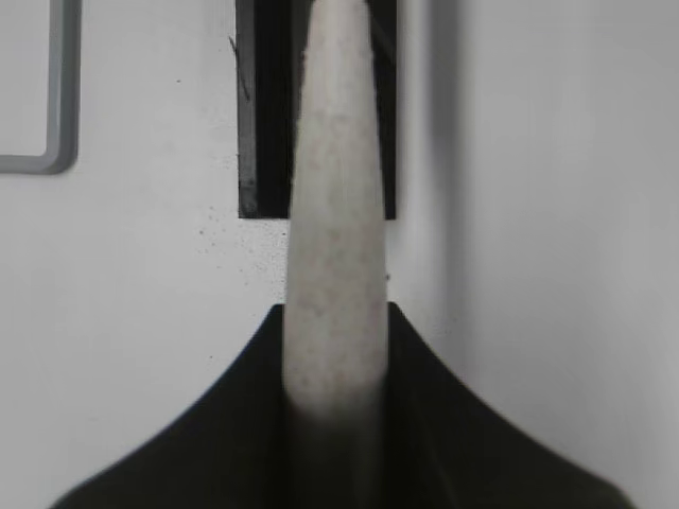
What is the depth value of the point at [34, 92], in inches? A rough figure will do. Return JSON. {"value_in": 10}
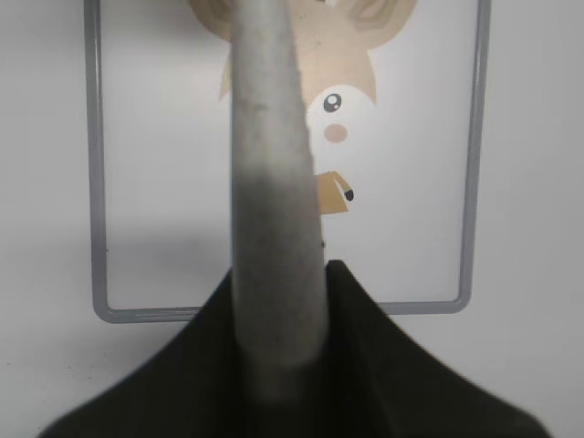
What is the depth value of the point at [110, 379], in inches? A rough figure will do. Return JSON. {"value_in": 10}
